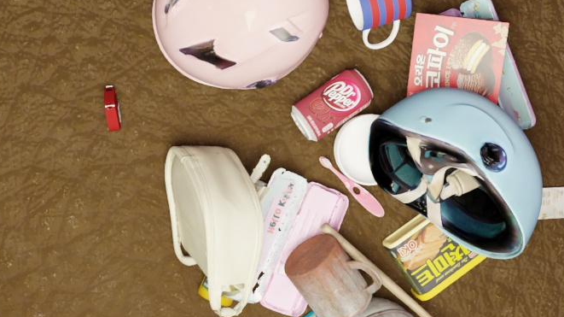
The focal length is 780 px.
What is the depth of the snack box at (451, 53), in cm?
115.5
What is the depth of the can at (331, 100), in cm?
115.6
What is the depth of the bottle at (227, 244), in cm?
114.5
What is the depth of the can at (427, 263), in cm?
120.6
